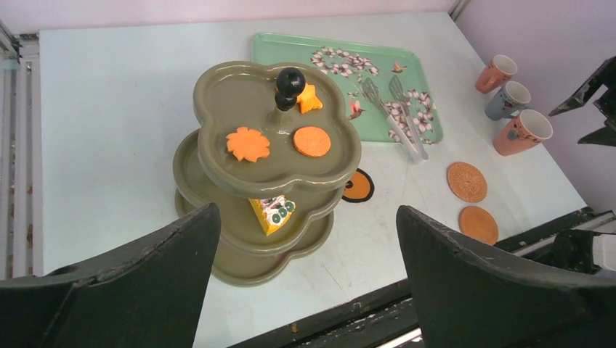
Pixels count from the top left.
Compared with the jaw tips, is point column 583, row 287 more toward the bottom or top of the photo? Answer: Point column 583, row 287 is closer to the bottom edge than the jaw tips.
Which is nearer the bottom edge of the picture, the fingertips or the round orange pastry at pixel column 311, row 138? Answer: The fingertips are closer to the bottom edge than the round orange pastry at pixel column 311, row 138.
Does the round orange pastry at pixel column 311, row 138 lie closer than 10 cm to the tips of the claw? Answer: nope
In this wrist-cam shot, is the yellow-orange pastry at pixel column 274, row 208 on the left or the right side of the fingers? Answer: Easy: left.
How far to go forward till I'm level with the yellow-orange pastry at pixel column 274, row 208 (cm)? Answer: 13.6 cm from the fingertips.
